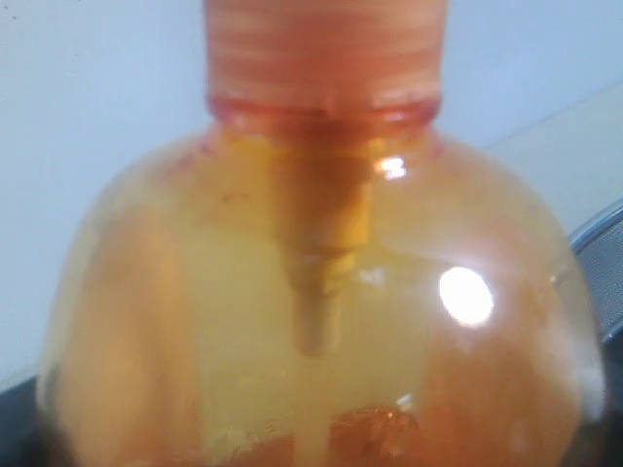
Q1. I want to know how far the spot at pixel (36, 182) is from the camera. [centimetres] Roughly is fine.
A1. About 36 cm

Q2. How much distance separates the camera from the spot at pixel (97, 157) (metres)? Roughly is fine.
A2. About 0.36 m

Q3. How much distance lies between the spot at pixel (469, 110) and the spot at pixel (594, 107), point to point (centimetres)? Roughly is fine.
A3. About 10 cm

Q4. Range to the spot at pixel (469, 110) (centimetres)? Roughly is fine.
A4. About 41 cm

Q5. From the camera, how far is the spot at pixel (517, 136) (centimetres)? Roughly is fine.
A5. About 42 cm

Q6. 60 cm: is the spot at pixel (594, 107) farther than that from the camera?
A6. No

